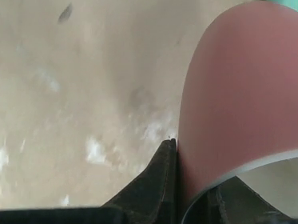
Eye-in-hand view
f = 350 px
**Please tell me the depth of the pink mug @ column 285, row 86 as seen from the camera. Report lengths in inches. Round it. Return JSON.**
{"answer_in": 4}

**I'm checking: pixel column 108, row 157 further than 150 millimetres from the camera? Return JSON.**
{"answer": true}

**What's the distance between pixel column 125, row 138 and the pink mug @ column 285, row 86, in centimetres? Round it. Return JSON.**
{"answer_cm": 21}

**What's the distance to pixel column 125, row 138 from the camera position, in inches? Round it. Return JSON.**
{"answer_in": 12}

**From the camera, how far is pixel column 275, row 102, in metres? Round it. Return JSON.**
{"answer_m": 0.10}

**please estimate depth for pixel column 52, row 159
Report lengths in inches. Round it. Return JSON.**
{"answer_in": 11}

